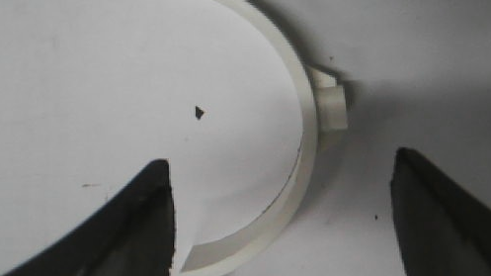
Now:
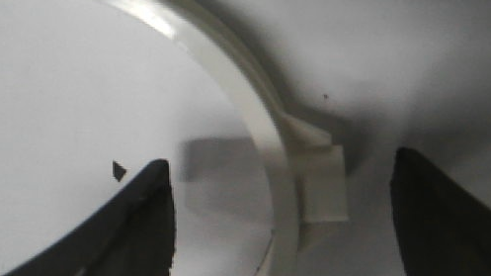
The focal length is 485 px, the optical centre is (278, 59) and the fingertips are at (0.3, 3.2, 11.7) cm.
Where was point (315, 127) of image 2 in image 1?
[326, 75]
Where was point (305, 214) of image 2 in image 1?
[321, 125]
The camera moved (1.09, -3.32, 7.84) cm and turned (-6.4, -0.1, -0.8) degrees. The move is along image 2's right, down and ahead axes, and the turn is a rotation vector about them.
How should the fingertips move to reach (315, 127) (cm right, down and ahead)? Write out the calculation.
Same point in image 1: (326, 75)
Lens distortion: small
Corrected for the turn = (326, 75) rotated by (6.4, 0.1, 0.8) degrees = (327, 21)
Parallax in y = 21 - 127 = -106 px
Pixels from centre = 21 - 59 = -38 px
Depth = (focal length × move down - pixels from centre × move ahead) / parallax = (485 × (-3.32) - (-38) × 7.84) / (-106) = (-1610.2 - (-297.92)) / (-106) = -1312.28 / (-106) = 12.4 cm
Right of the camera = (x - centre x) × depth / focal length = (315 - 278) × 12.4 / 485 = 0.9 cm
Down from the camera = (y - centre y) × depth / focal length = (127 - 59) × 12.4 / 485 = 1.7 cm
Offset = (right, down, depth) - fingertips = (0.9, 1.7, 12.4) - (0.3, 3.2, 11.7) = (0.6, -1.5, 0.7) cm
Between the fingers? maybe
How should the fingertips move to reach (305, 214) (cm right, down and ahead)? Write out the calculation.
Same point in image 1: (321, 125)
Lens distortion: small
Corrected for the turn = (321, 125) rotated by (6.4, 0.1, 0.8) degrees = (321, 71)
Parallax in y = 71 - 214 = -143 px
Pixels from centre = 71 - 59 = 12 px
Depth = (focal length × move down - pixels from centre × move ahead) / parallax = (485 × (-3.32) - 12 × 7.84) / (-143) = (-1610.2 - 94.08) / (-143) = -1704.28 / (-143) = 11.9 cm
Right of the camera = (x - centre x) × depth / focal length = (305 - 278) × 11.9 / 485 = 0.7 cm
Down from the camera = (y - centre y) × depth / focal length = (214 - 59) × 11.9 / 485 = 3.8 cm
Offset = (right, down, depth) - fingertips = (0.7, 3.8, 11.9) - (0.3, 3.2, 11.7) = (0.4, 0.6, 0.2) cm
Between the fingers? yes
